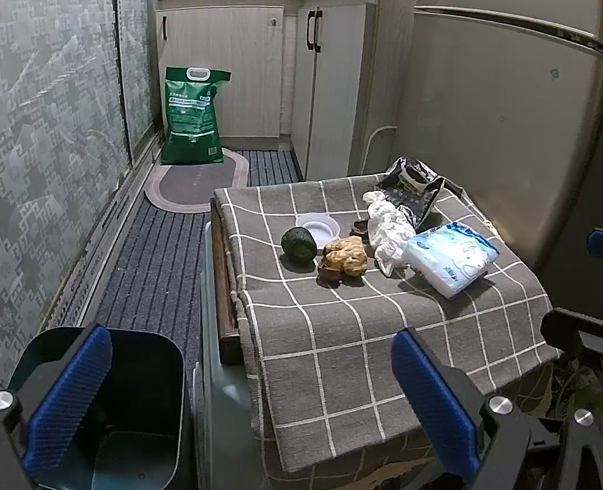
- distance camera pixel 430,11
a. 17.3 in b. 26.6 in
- a
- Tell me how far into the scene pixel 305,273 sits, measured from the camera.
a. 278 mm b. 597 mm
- a
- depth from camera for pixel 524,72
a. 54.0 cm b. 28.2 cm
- b
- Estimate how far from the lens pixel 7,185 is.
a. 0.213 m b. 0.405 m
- b
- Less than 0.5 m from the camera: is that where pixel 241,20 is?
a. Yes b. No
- b
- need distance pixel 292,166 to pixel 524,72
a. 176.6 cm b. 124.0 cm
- b
